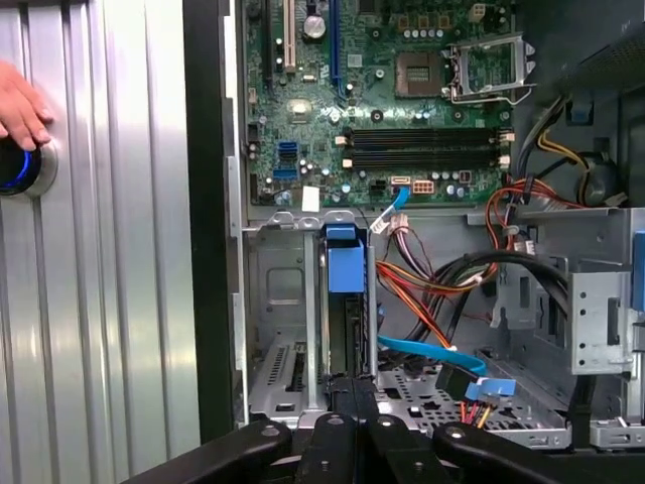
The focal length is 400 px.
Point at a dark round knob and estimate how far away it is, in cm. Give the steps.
Pixel: (21, 165)
Endpoints: (21, 148), (21, 193)
Apparent size = 193 - 148 = 45 px
Physical size ≈ 4.1 cm
Depth = focal length × physical size / apparent size = 400 × 4.1 / 45 = 36.4 cm
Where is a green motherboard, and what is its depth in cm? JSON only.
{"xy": [348, 106], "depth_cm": 36.6}
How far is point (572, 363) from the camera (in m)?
0.233
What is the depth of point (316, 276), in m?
0.242
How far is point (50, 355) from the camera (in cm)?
39.5
